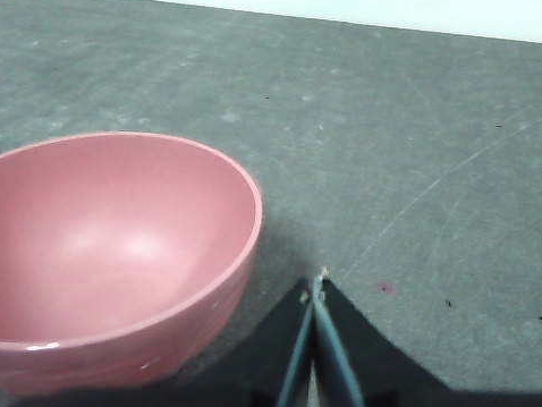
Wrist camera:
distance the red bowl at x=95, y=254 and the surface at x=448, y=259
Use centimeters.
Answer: 21.0 cm
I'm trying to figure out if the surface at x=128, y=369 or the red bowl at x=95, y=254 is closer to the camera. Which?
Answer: The surface at x=128, y=369
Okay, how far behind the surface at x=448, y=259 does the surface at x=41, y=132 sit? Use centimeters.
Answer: 12.2 cm
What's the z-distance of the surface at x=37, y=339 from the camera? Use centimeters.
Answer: 24.9 cm
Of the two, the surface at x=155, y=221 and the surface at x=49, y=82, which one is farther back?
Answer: The surface at x=49, y=82
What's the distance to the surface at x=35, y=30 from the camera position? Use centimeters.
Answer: 64.9 cm
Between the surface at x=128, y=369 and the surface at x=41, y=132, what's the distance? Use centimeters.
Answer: 31.5 cm
